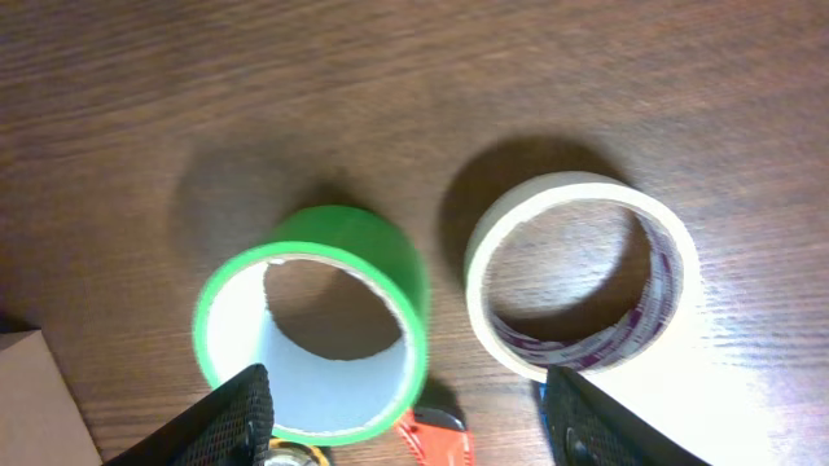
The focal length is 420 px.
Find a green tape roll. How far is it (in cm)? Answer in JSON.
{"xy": [341, 399], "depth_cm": 18.8}
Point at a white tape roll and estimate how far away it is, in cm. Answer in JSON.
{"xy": [609, 348], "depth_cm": 18.8}
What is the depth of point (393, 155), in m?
0.182
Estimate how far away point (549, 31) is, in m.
0.162
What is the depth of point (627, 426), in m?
0.066
